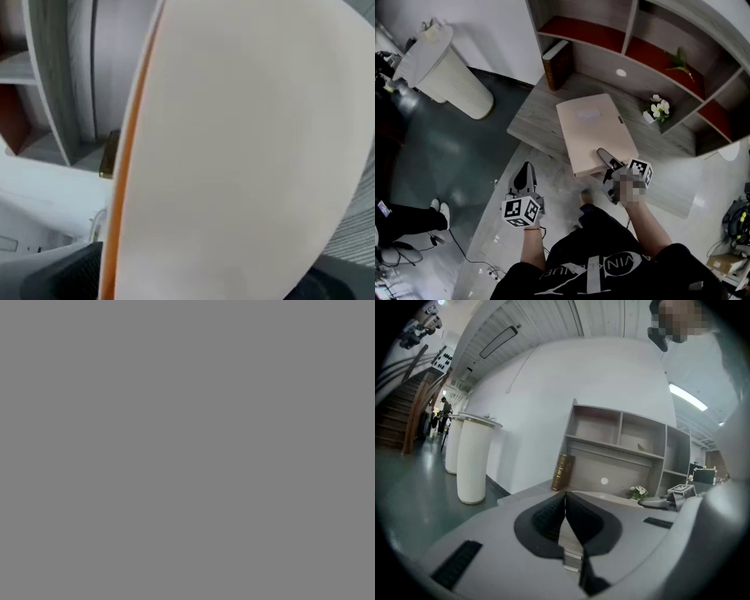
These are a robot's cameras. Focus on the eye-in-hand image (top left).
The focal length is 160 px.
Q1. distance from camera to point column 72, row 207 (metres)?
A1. 1.244 m

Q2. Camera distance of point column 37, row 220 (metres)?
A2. 2.123 m

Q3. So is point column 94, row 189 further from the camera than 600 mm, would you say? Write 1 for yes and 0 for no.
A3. 1

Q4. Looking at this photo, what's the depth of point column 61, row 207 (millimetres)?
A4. 1271 mm

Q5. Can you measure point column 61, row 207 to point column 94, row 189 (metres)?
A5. 0.808 m

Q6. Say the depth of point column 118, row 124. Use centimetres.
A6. 47.9 cm

